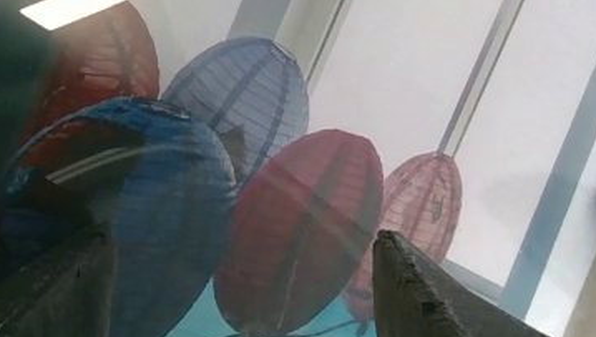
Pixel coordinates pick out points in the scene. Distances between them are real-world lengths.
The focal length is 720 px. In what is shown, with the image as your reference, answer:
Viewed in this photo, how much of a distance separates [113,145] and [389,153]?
93 millimetres

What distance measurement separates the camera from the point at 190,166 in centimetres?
16.0

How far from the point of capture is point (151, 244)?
0.162 m

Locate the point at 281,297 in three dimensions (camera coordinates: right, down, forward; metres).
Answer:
(-0.005, 0.036, 0.204)

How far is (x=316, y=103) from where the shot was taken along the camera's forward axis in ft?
0.593

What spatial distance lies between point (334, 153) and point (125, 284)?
0.216 ft

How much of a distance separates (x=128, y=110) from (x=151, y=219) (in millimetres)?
28

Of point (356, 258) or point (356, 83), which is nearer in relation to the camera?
point (356, 83)

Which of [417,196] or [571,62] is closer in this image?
[417,196]

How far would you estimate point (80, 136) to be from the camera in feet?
0.450

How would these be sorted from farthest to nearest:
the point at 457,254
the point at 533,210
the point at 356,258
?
the point at 533,210, the point at 457,254, the point at 356,258

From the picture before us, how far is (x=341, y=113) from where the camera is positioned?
0.188 m

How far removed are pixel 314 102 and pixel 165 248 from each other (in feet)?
0.169

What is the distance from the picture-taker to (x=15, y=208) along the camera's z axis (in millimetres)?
134

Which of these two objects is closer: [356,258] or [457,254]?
[356,258]

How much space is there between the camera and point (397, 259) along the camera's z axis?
0.122m

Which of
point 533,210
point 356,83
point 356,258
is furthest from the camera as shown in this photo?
point 533,210

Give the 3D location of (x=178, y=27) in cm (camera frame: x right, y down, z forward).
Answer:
(-2.4, -2.9, 14.2)

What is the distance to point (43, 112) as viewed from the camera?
13.0cm

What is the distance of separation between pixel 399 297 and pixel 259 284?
0.281ft

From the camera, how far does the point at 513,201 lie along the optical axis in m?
0.283

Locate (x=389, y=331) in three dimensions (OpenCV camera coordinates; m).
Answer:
(0.016, 0.028, 0.125)
